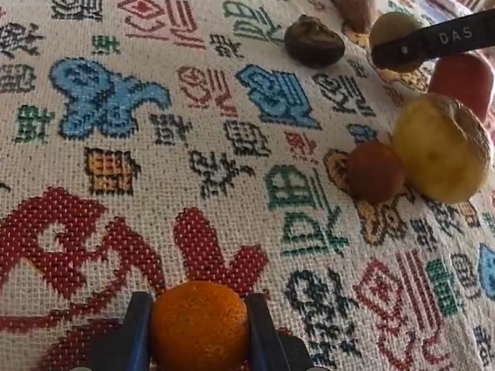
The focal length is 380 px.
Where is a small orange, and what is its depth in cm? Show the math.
Location: (198, 331)
Edge pixels: (150, 332), (247, 332)
Span in the image = 247 - 150 = 97 px
Real span ≈ 2.6 cm
Depth = focal length · real span / span in the image = 380 · 2.6 / 97 = 10.2 cm
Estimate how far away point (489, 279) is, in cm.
18.4
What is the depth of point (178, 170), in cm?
16.4
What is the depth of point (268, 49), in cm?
23.8
